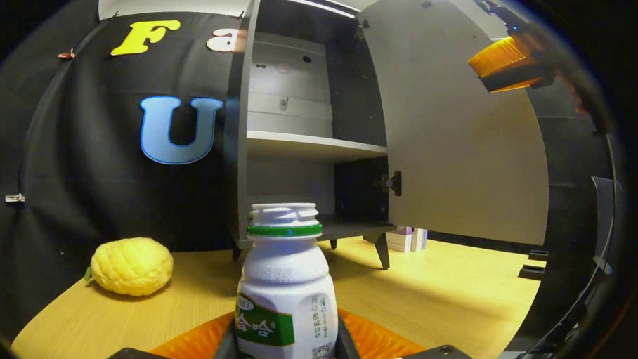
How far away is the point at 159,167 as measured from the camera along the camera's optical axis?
0.63m

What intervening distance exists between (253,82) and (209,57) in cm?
35.9

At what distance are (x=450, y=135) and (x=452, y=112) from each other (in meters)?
0.05

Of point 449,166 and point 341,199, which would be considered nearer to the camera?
point 449,166

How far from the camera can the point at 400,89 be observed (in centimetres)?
48.6

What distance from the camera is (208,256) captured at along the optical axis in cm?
61.8

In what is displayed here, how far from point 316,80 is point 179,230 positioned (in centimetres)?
80.0

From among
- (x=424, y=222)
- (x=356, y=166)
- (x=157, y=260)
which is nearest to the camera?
(x=157, y=260)

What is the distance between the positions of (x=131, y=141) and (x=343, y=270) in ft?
2.75

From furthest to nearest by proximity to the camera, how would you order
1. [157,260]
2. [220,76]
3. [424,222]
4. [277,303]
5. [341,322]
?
[220,76] > [424,222] > [157,260] > [341,322] > [277,303]

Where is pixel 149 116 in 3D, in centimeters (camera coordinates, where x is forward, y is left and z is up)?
(62.0, 59.7, 28.6)

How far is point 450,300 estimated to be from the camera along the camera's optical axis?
0.33m

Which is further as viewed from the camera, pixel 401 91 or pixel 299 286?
pixel 401 91

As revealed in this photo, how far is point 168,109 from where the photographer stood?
662 millimetres

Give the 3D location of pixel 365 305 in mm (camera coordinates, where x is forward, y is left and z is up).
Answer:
(347, -95, -257)

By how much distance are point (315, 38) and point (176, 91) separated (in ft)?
2.02

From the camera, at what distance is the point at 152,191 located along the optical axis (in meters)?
0.61

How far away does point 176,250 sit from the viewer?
2.085 ft

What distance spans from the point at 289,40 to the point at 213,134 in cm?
54.5

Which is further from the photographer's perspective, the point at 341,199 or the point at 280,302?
the point at 341,199

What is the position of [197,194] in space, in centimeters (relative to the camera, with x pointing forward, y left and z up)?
(70.0, 42.0, -5.3)

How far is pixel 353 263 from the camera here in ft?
1.94

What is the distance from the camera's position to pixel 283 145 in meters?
0.43
